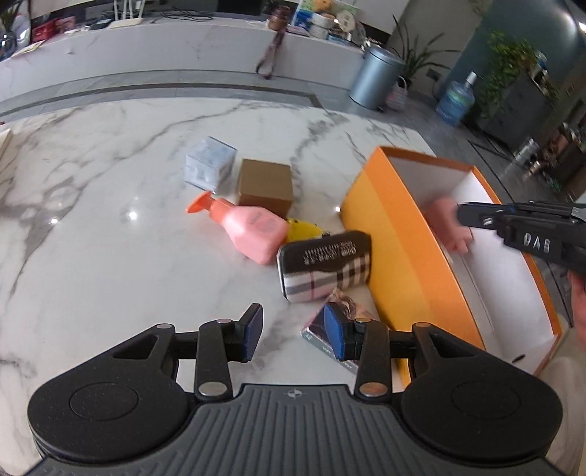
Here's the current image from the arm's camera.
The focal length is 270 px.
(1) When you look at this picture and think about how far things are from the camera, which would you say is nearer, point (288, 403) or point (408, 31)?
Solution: point (288, 403)
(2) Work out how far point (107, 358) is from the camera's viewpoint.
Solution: 6.2 cm
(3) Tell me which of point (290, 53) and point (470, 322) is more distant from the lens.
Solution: point (290, 53)
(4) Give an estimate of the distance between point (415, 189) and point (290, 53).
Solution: 147.4 cm
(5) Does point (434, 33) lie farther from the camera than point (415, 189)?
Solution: yes
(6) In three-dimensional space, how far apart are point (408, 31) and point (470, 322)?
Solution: 223.0 cm
